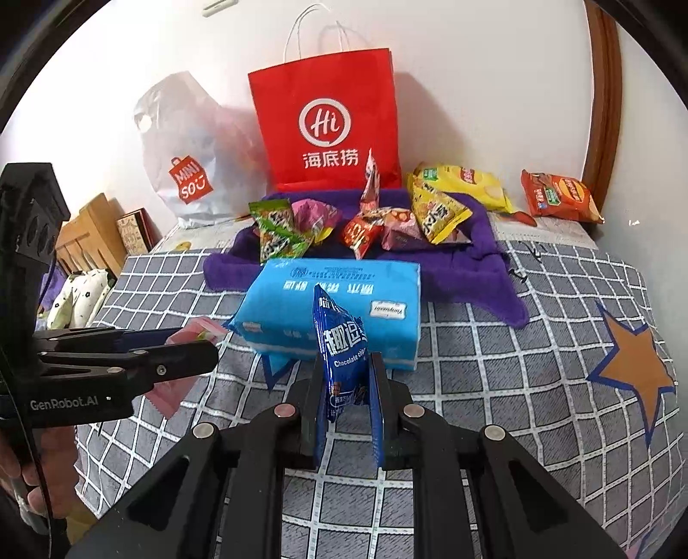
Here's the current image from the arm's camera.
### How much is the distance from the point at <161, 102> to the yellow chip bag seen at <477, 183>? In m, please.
0.563 m.

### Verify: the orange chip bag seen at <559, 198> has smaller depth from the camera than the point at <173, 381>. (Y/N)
N.

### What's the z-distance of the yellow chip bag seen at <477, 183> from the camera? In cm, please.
40.2 cm.

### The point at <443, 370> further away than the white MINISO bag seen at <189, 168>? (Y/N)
N.

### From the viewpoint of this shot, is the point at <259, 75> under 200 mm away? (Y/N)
N.

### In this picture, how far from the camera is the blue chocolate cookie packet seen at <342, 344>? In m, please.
0.100 m.

